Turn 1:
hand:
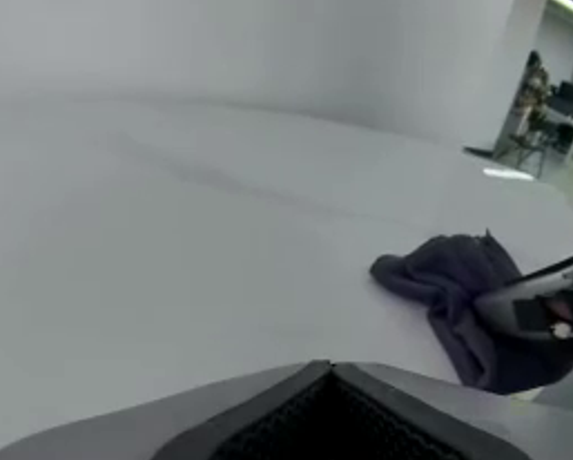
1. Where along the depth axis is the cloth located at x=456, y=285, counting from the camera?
22.2 cm
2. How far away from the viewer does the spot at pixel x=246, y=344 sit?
20.1 cm
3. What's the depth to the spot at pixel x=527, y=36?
301.8 cm
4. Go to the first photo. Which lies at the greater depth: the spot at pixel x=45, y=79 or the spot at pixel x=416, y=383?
the spot at pixel x=45, y=79
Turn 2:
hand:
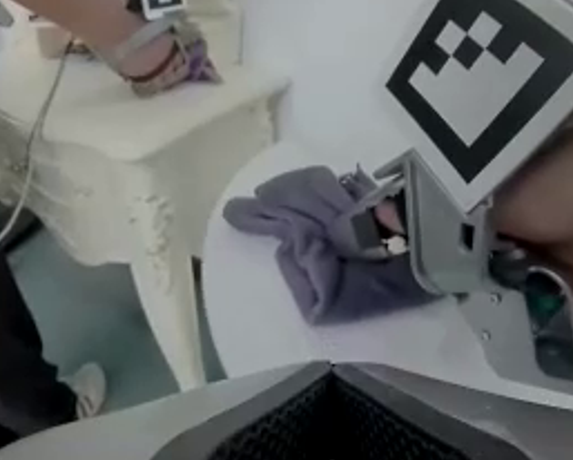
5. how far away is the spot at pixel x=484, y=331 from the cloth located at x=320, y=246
11.2 cm
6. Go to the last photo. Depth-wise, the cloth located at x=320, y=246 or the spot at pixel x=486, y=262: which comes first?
the spot at pixel x=486, y=262
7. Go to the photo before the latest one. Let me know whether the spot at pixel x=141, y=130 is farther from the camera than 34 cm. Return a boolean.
true
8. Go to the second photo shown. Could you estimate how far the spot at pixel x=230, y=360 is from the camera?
17.0 cm
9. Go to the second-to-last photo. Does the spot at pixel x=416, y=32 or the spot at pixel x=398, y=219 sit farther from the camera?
the spot at pixel x=416, y=32
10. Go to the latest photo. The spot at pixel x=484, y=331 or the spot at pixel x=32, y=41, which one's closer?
the spot at pixel x=484, y=331
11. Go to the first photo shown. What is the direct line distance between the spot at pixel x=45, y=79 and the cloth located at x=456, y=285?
70.0 cm
